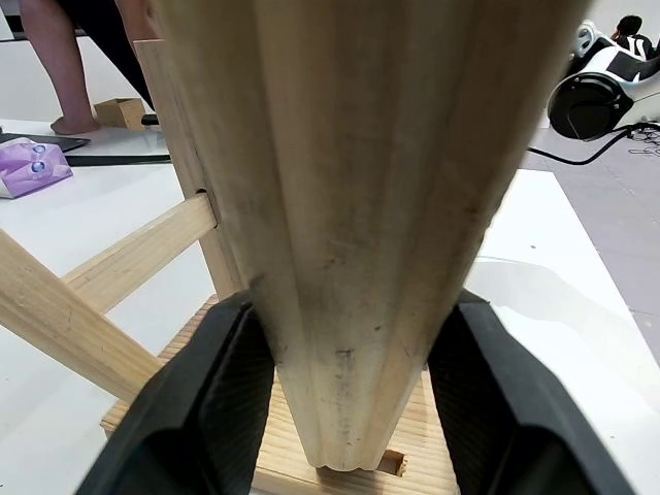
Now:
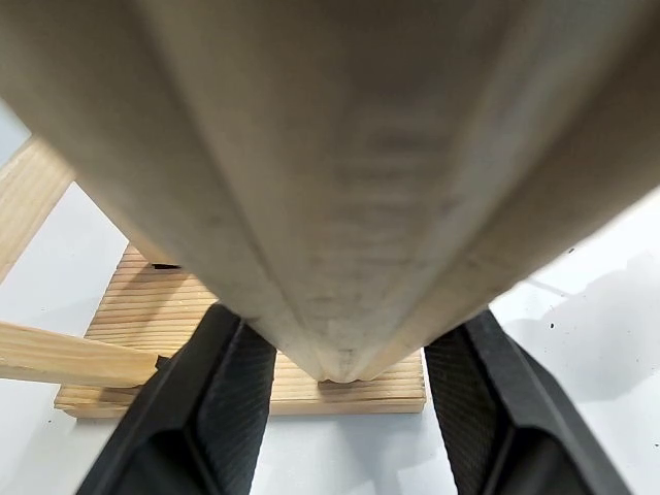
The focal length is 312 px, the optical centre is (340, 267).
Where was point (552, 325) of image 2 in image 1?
hidden
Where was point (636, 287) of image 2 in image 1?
[543, 332]
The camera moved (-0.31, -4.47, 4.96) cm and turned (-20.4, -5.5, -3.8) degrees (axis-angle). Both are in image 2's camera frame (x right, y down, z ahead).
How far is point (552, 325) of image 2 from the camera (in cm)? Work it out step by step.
Same point in image 1: hidden, so can't triangulate
Depth ~ 22.3 cm
